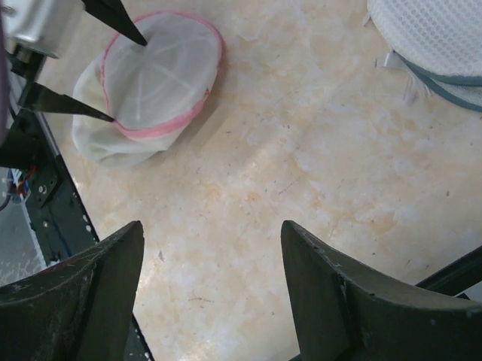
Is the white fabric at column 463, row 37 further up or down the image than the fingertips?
Up.
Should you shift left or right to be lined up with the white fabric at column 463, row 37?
Right.
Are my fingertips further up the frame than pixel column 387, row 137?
No.
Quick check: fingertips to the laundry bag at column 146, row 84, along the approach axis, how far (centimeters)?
21.9cm.
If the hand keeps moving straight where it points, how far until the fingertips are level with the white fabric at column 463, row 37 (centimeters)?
11.6cm.
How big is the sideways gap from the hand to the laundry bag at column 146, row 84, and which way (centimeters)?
7.4cm to the left.
